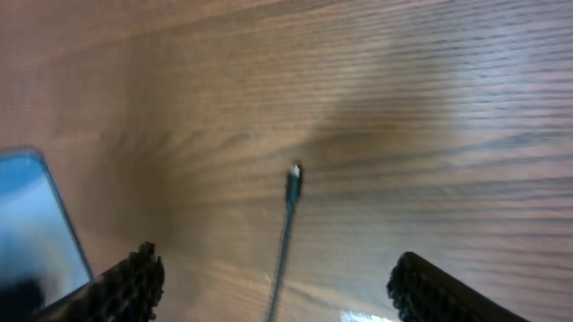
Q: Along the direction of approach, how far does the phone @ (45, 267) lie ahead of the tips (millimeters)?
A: 43 millimeters
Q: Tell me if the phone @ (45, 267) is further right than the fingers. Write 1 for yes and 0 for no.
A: 0
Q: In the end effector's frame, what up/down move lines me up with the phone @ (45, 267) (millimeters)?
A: down: 45 millimeters
